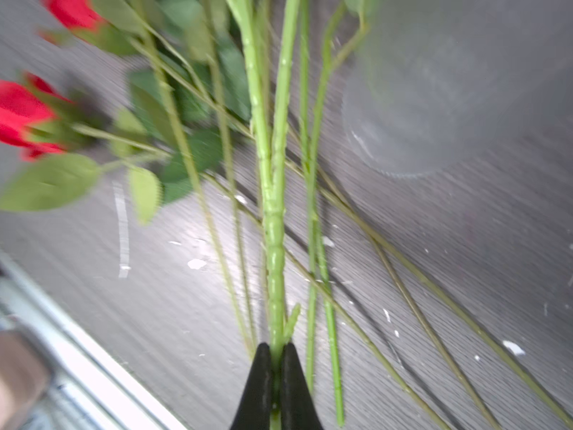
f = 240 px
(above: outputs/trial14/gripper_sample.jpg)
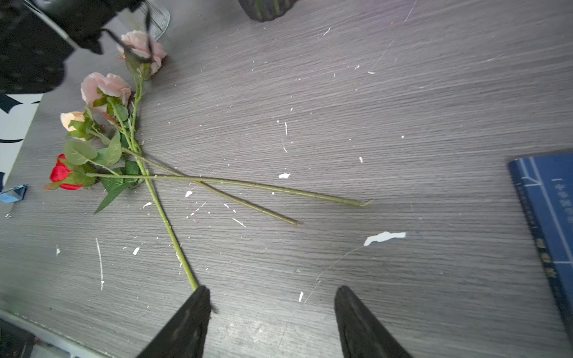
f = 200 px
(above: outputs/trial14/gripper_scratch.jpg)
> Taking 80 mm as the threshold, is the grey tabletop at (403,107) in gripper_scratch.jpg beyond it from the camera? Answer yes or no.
yes
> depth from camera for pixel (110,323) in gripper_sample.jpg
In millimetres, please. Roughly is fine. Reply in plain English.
Pixel (110,323) in gripper_sample.jpg lies at roughly 211 mm from the camera.
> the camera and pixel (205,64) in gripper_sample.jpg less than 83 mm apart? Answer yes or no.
no
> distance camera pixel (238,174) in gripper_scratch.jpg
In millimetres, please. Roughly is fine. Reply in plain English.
From the lens, pixel (238,174) in gripper_scratch.jpg is about 250 mm away.
